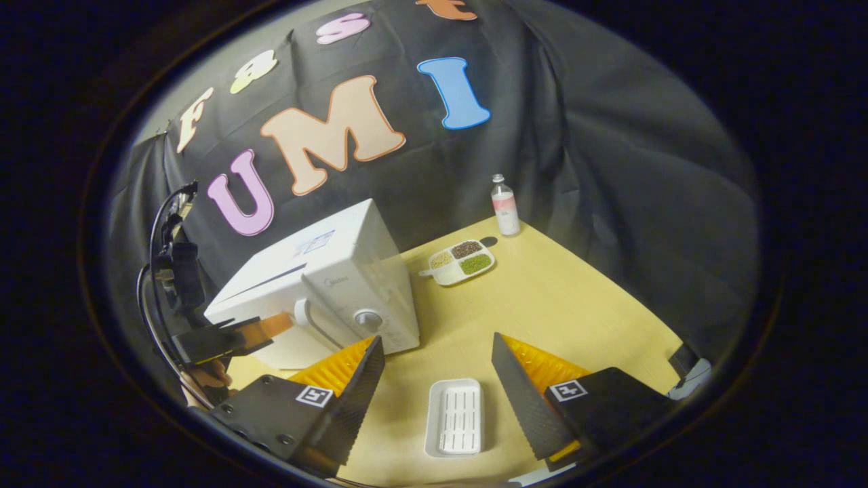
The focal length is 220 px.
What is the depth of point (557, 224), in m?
0.797
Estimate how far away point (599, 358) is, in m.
0.213
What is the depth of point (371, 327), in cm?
28.5
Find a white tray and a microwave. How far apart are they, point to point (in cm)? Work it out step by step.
White tray: pixel (447, 275), depth ~ 52.2 cm
Microwave: pixel (327, 276), depth ~ 24.5 cm
Offset across the image ~ 16.9 cm
Depth offset = 52.2 - 24.5 = 27.7 cm
Straight-line distance = sqrt(offset across the image**2 + depth offset**2) = sqrt(16.9**2 + 27.7**2) = 32.4 cm
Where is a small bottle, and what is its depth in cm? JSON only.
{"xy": [502, 194], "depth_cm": 52.5}
